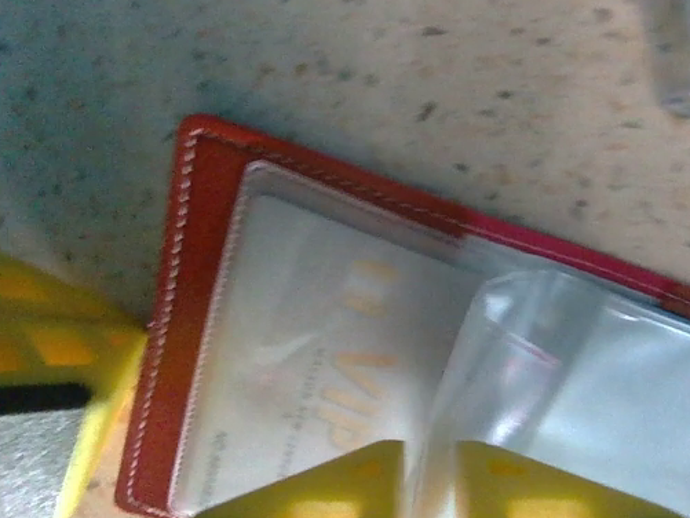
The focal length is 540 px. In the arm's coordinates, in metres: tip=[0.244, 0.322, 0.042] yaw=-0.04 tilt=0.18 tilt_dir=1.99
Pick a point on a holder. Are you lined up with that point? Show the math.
Holder: pixel (201, 329)
Spot straight below the gripper: (438, 393)
Error right in the image: about -0.054 m
Error up in the image: about 0.012 m
Image right, in the arm's axes = (cos(yaw), sin(yaw)) = (cos(-0.04), sin(-0.04)) = (0.999, -0.040)
Image up, in the arm's axes = (-sin(yaw), cos(yaw)) = (0.040, 0.999)
Move = error right * image right + error up * image up = -0.054 * (0.999, -0.040) + 0.012 * (0.040, 0.999) = (-0.053, 0.014) m
Target = tip + move = (0.244, 0.322) + (-0.053, 0.014) = (0.191, 0.336) m
Length of the move = sqrt((-0.053)^2 + 0.014^2) = 0.055 m
Lined up (within 0.02 m)? 0.055 >= 0.02, so no
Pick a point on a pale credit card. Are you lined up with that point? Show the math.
Pale credit card: pixel (325, 345)
Spot straight below the gripper: (438, 393)
Error right in the image: about -0.025 m
Error up in the image: about 0.009 m
Image right, in the arm's axes = (cos(yaw), sin(yaw)) = (cos(-0.04), sin(-0.04)) = (0.999, -0.040)
Image up, in the arm's axes = (-sin(yaw), cos(yaw)) = (0.040, 0.999)
Move = error right * image right + error up * image up = -0.025 * (0.999, -0.040) + 0.009 * (0.040, 0.999) = (-0.025, 0.010) m
Target = tip + move = (0.244, 0.322) + (-0.025, 0.010) = (0.219, 0.332) m
Length of the move = sqrt((-0.025)^2 + 0.010^2) = 0.027 m
Lined up (within 0.02 m)? 0.027 >= 0.02, so no
